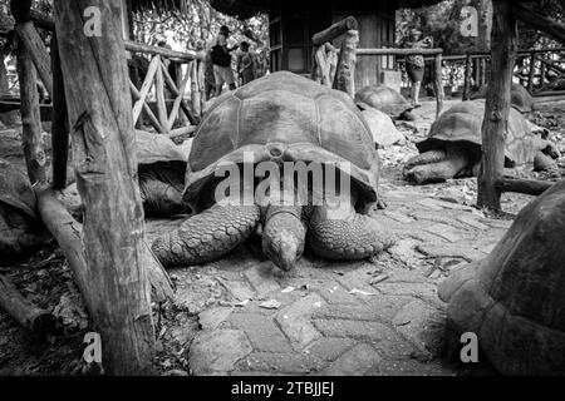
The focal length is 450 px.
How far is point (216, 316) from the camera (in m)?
2.115
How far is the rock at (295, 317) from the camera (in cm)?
207.8
